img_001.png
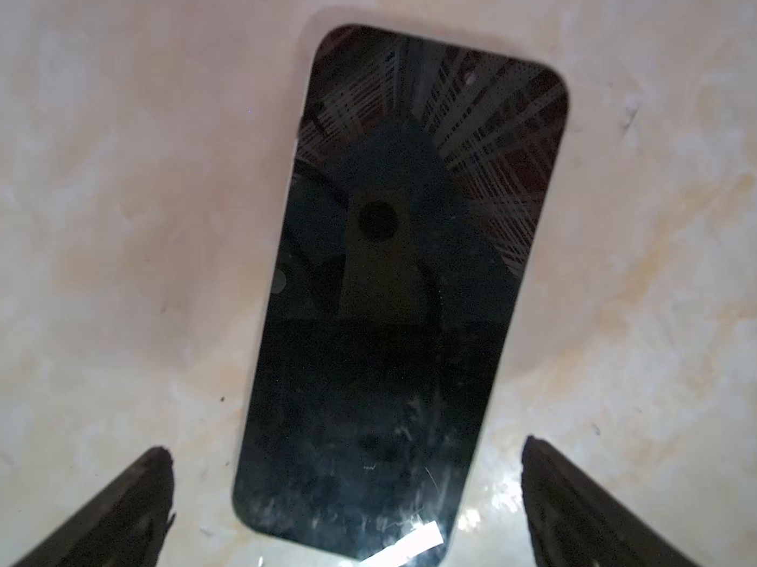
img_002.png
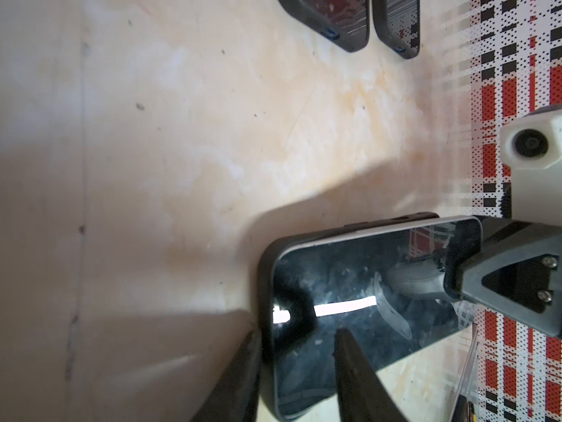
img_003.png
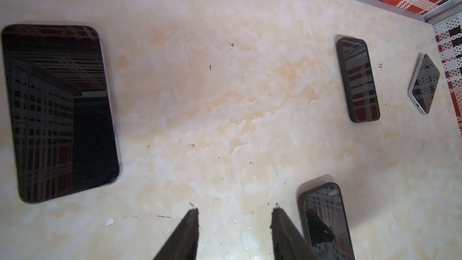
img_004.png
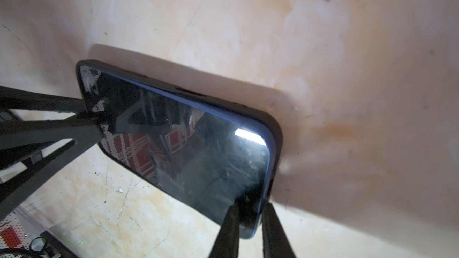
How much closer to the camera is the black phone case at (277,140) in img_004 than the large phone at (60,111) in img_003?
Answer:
7.6 centimetres
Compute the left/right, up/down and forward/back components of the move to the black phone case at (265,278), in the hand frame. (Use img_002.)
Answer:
1.2 centimetres to the left, then 2.4 centimetres up, then 1.0 centimetres forward
